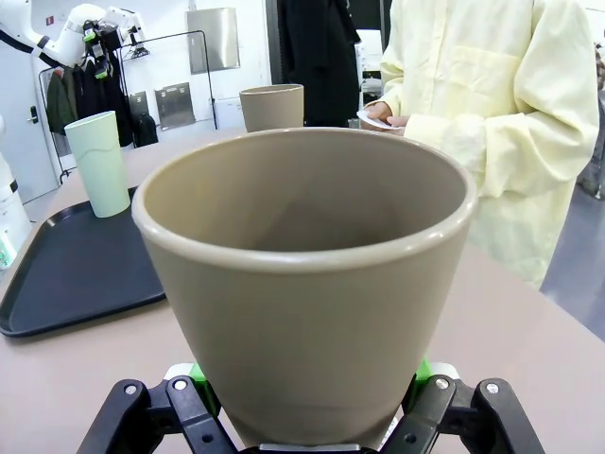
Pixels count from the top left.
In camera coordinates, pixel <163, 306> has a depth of 12 in.
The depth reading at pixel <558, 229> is 20 in.
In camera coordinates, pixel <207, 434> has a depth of 3 in.
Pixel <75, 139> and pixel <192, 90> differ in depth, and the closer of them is pixel <75, 139>.
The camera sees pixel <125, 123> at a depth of 131 in.
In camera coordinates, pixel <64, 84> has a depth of 110 in.
